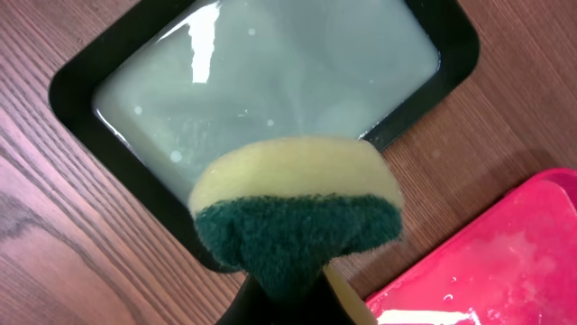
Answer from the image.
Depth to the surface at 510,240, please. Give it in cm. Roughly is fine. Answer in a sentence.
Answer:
The camera is separated from the surface at 510,240 by 29 cm.
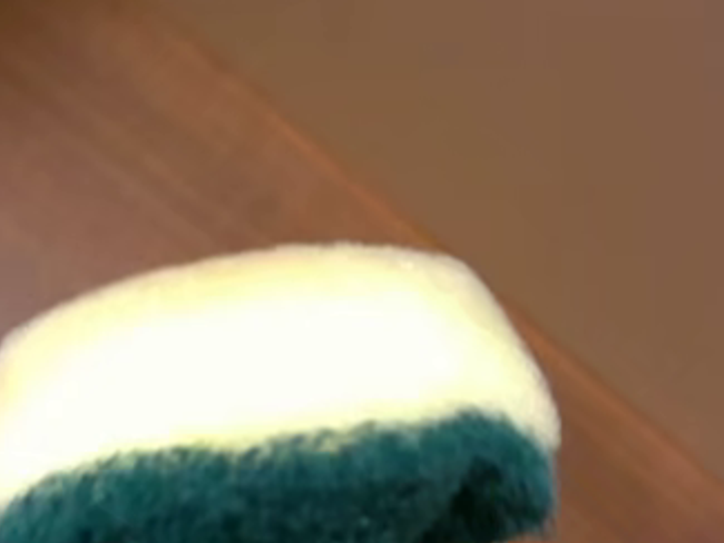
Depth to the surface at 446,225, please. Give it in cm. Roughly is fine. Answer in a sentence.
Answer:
The camera is separated from the surface at 446,225 by 51 cm.
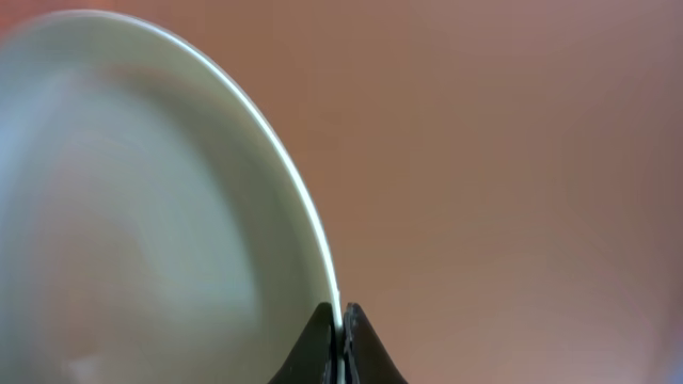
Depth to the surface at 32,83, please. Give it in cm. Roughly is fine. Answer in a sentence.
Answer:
The camera is separated from the surface at 32,83 by 14 cm.
